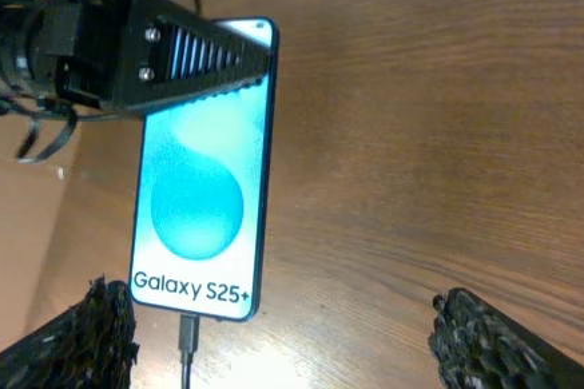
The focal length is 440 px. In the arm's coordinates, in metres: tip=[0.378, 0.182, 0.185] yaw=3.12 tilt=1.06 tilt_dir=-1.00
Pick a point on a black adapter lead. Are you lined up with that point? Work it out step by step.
Black adapter lead: at (190, 321)
Spot straight below the gripper: (556, 314)
Error right in the picture ≈ -0.149 m
Error up in the picture ≈ -0.004 m
Picture right, in the arm's axes = (cos(yaw), sin(yaw)) = (cos(3.12), sin(3.12)) = (-1.000, 0.022)
Picture up, in the arm's axes = (-sin(yaw), cos(yaw)) = (-0.022, -1.000)
Move = error right · picture right + error up · picture up = -0.149 · (-1.000, 0.022) + (-0.004) · (-0.022, -1.000) = (0.149, 0.001) m
Target = tip + move = (0.378, 0.182) + (0.149, 0.001) = (0.527, 0.183) m
Distance to move = √(0.149² + 0.001²) = 0.149 m
Lined up (within 0.02 m)? 0.149 ≥ 0.02, so no
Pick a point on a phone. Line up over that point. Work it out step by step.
Phone: at (195, 269)
Spot straight below the gripper: (556, 314)
Error right in the picture ≈ -0.129 m
Error up in the picture ≈ 0.021 m
Picture right, in the arm's axes = (cos(yaw), sin(yaw)) = (cos(3.12), sin(3.12)) = (-1.000, 0.022)
Picture up, in the arm's axes = (-sin(yaw), cos(yaw)) = (-0.022, -1.000)
Move = error right · picture right + error up · picture up = -0.129 · (-1.000, 0.022) + 0.021 · (-0.022, -1.000) = (0.129, -0.024) m
Target = tip + move = (0.378, 0.182) + (0.129, -0.024) = (0.507, 0.158) m
Distance to move = √(0.129² + (-0.024)²) = 0.131 m
Lined up already (within 0.02 m)? 0.131 ≥ 0.02, so no
